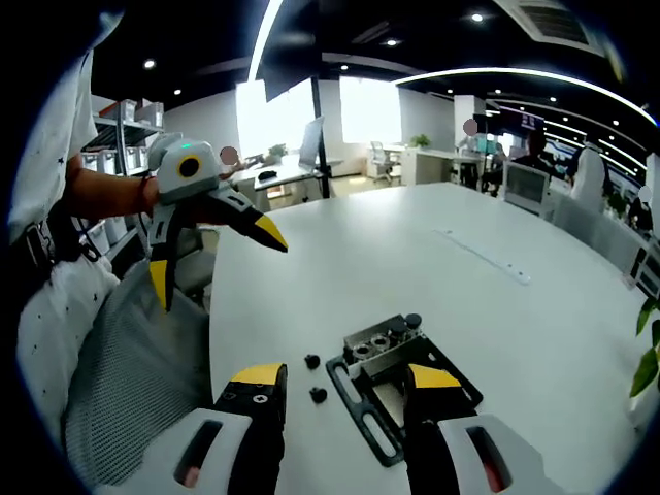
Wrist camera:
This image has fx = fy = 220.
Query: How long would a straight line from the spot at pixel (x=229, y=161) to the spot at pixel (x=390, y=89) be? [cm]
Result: about 412.3 cm
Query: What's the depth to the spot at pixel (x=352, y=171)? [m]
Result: about 4.788 m
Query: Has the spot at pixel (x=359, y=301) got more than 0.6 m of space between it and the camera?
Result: no
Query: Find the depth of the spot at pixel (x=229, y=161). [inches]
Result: about 112.8 in
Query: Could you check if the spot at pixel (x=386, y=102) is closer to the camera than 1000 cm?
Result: yes
